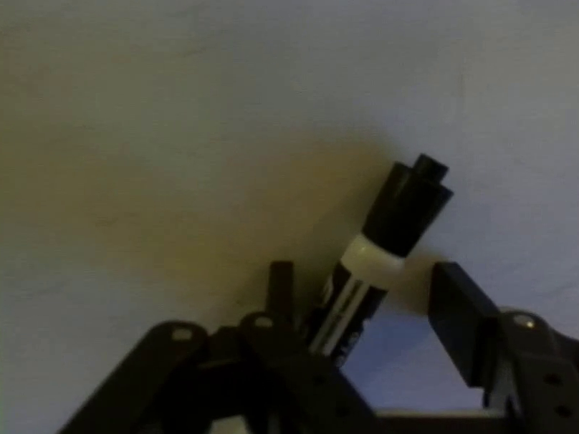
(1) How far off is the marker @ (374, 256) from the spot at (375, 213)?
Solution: It comes to 1.2 centimetres.
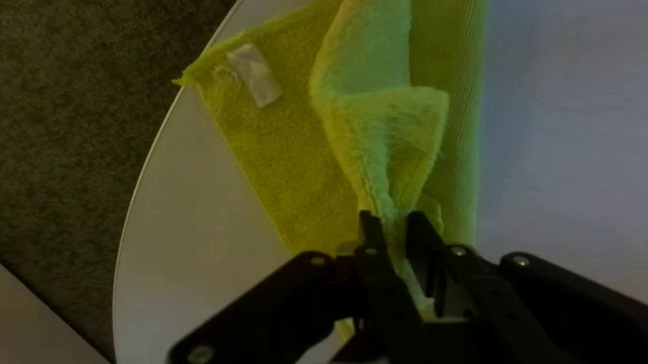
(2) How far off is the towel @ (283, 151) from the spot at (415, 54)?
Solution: It comes to 10.8 centimetres.
